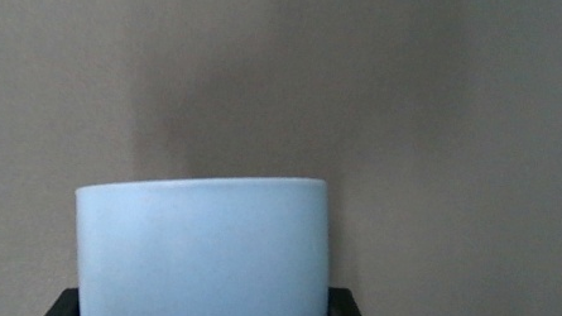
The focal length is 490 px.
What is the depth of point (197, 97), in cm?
23.0
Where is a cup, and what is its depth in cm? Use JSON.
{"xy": [203, 272], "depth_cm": 11.6}
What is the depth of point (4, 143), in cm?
22.5
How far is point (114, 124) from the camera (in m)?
0.228
